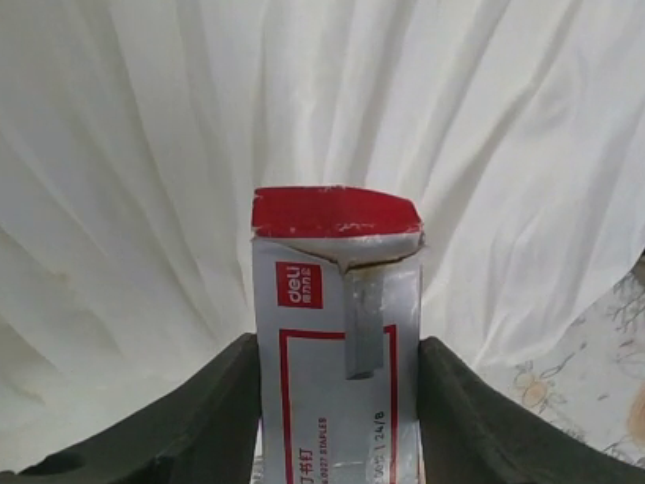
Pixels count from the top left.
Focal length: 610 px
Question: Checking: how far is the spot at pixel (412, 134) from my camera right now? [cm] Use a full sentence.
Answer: The spot at pixel (412, 134) sits 19.8 centimetres from the camera.

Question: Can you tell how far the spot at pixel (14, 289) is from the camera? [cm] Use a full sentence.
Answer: The photo places the spot at pixel (14, 289) at a depth of 17.0 centimetres.

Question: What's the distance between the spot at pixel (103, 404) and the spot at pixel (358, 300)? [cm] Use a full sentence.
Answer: Taking depth into account, the spot at pixel (103, 404) and the spot at pixel (358, 300) are 10.7 centimetres apart.

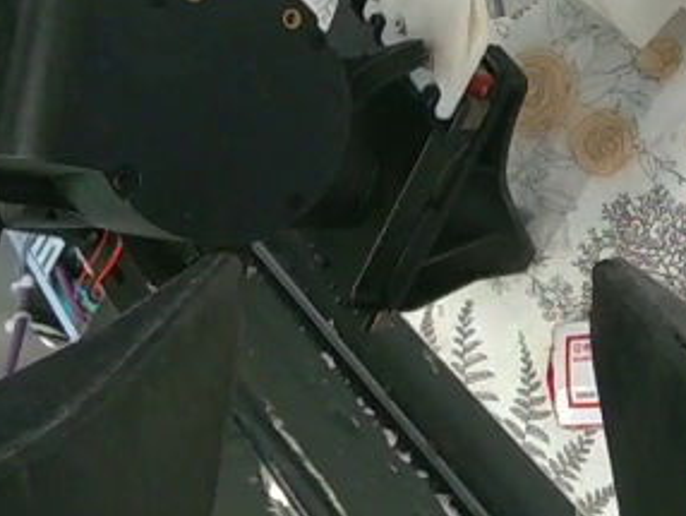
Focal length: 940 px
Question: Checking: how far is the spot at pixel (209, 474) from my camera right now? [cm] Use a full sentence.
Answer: The spot at pixel (209, 474) sits 13.5 centimetres from the camera.

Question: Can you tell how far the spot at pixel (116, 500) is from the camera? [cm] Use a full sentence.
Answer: The photo places the spot at pixel (116, 500) at a depth of 9.5 centimetres.

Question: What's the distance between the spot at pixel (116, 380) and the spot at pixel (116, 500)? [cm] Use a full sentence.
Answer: Taking depth into account, the spot at pixel (116, 380) and the spot at pixel (116, 500) are 1.1 centimetres apart.

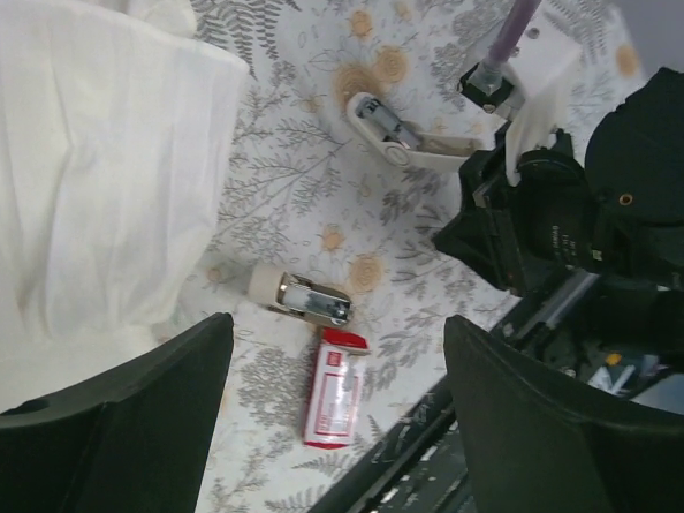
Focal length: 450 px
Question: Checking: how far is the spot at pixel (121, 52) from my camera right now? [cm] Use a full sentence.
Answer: The spot at pixel (121, 52) sits 24.4 centimetres from the camera.

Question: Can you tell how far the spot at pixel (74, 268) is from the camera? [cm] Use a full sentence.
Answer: The photo places the spot at pixel (74, 268) at a depth of 22.7 centimetres.

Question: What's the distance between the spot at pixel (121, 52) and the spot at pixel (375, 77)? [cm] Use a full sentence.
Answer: Taking depth into account, the spot at pixel (121, 52) and the spot at pixel (375, 77) are 19.0 centimetres apart.

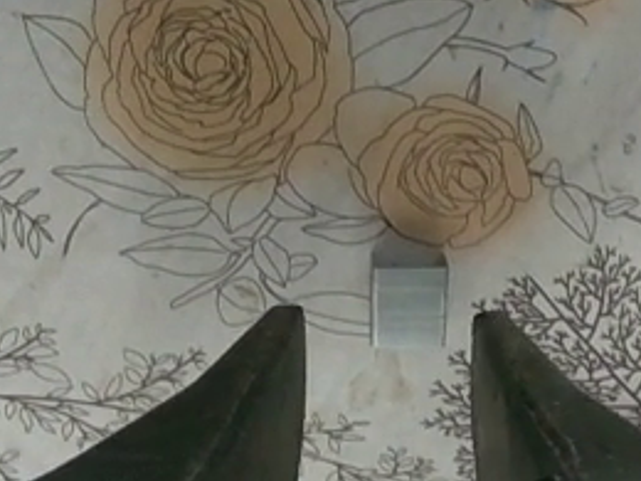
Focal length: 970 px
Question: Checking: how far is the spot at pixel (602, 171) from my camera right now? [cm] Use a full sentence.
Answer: The spot at pixel (602, 171) sits 15.6 centimetres from the camera.

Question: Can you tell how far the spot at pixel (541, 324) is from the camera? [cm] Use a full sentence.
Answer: The photo places the spot at pixel (541, 324) at a depth of 16.9 centimetres.

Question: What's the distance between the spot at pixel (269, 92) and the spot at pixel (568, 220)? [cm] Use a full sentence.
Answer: Taking depth into account, the spot at pixel (269, 92) and the spot at pixel (568, 220) are 5.4 centimetres apart.

